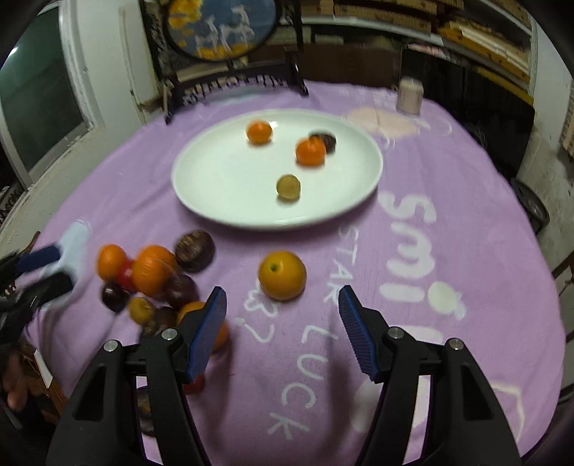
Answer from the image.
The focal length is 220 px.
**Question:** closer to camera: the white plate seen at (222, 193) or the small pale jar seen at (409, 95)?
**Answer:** The white plate.

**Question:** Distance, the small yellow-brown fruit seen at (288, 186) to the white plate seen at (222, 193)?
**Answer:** 7.9 cm.

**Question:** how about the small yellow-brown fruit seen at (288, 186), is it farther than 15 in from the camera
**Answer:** No.

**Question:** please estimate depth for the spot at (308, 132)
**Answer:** 31.6 cm.

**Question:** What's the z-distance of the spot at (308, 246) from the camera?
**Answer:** 19.8 cm.

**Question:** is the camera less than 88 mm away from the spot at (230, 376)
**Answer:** No.

